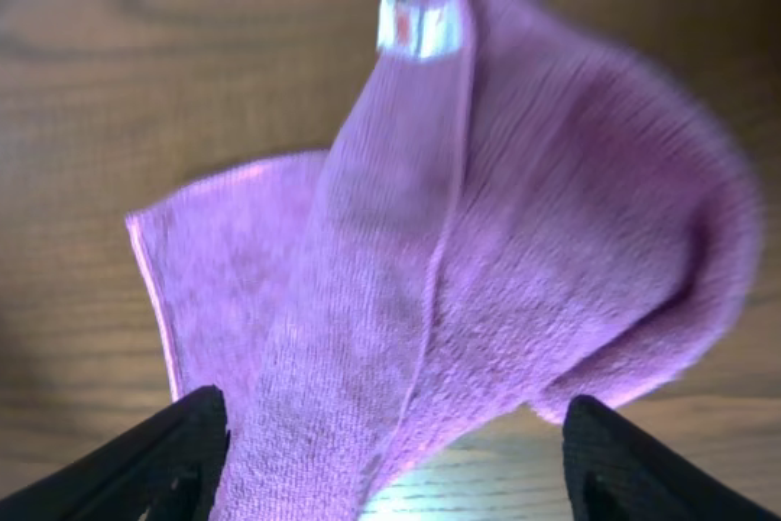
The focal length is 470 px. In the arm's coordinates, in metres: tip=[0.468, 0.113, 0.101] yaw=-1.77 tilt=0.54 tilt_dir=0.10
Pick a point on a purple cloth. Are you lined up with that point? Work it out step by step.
Purple cloth: pixel (463, 268)
Going straight down, the gripper lands at: (436, 362)
Gap right in the picture ≈ 0.012 m
Gap up in the picture ≈ 0.039 m
Picture right, in the arm's axes = (cos(yaw), sin(yaw)) = (cos(-1.77), sin(-1.77)) = (-0.198, -0.980)
Picture up, in the arm's axes = (-sin(yaw), cos(yaw)) = (0.980, -0.198)
Move = gap right * picture right + gap up * picture up = 0.012 * (-0.198, -0.980) + 0.039 * (0.980, -0.198) = (0.036, -0.019) m
Goal = tip + move = (0.468, 0.113) + (0.036, -0.019) = (0.504, 0.094) m
Length of the move = sqrt(0.036^2 + (-0.019)^2) = 0.041 m
Lined up (within 0.02 m)? 0.041 >= 0.02, so no
